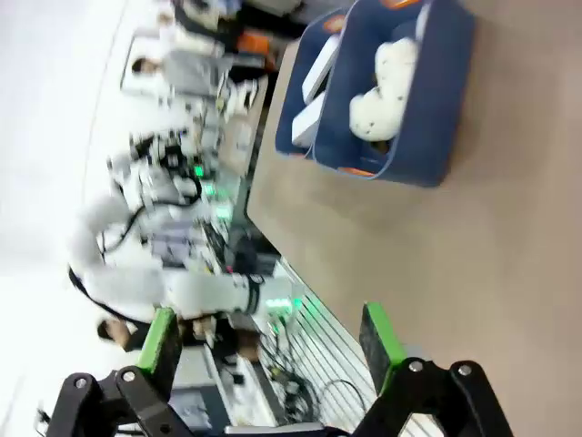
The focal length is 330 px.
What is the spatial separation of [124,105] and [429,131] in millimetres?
4865

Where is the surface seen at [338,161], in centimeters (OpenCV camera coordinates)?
(7.6, -10.2, 52.2)

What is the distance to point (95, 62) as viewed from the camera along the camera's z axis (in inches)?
146.73

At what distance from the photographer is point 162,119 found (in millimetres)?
4445

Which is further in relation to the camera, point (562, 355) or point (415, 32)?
point (415, 32)

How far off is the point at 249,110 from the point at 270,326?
158.1cm

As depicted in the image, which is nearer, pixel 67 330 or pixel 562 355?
pixel 562 355

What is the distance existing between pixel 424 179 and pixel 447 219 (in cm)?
5.6

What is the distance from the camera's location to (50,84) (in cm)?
350.7

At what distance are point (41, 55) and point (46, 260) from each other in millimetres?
3139

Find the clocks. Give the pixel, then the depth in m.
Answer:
(317, 69), 0.570 m

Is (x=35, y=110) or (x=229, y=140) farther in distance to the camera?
(x=35, y=110)

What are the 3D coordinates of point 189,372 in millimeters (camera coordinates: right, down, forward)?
(-418, 605, 1219)

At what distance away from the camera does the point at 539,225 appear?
0.823 ft

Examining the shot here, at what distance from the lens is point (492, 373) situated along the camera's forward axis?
268 mm

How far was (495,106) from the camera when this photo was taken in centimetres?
30.6

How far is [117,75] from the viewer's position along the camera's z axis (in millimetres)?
3943

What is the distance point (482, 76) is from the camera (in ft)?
1.054
